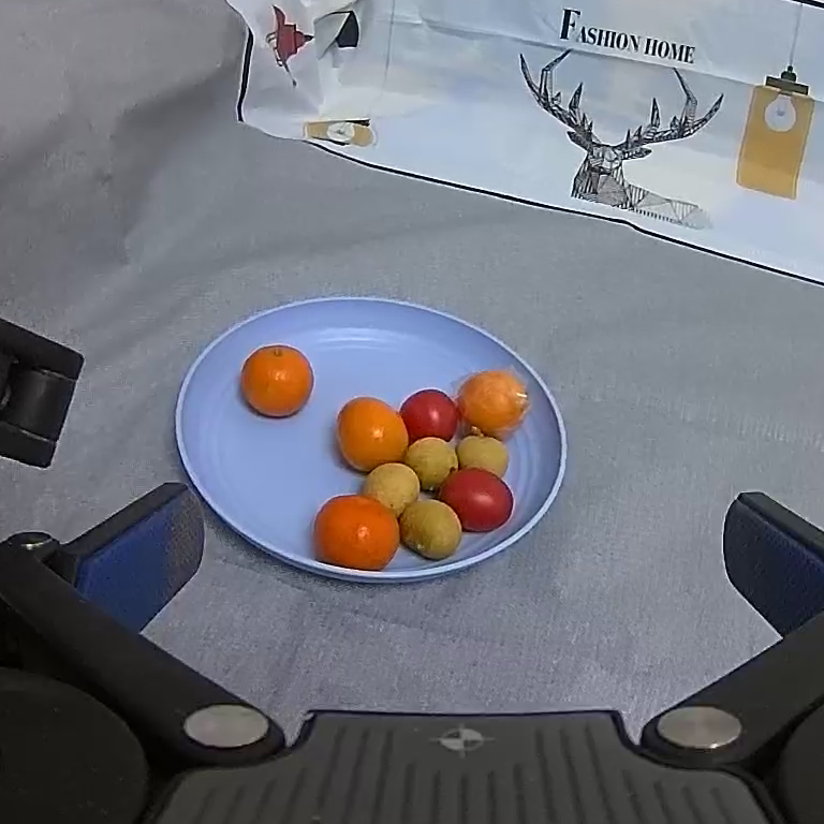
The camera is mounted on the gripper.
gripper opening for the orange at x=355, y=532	3.7cm.
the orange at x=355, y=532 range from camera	33.1cm.
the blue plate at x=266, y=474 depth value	38.0cm.
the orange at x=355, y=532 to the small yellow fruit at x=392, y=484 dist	3.8cm.
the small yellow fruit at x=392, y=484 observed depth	36.4cm.
